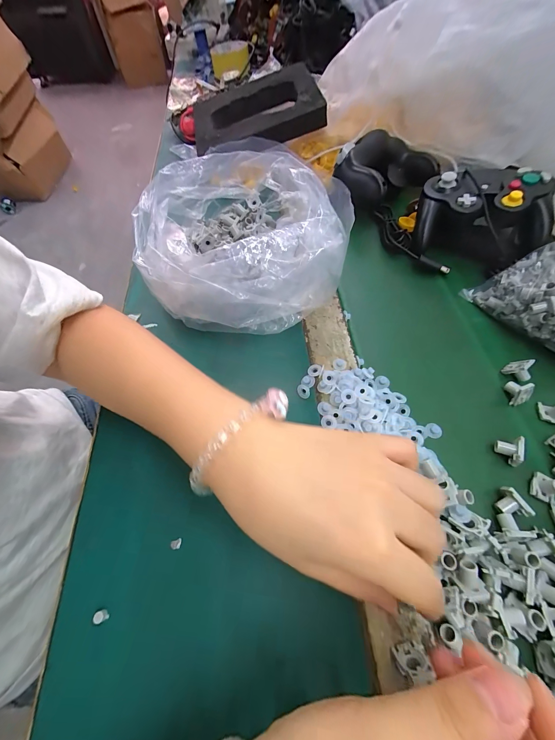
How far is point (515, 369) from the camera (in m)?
0.263
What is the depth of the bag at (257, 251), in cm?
30.1
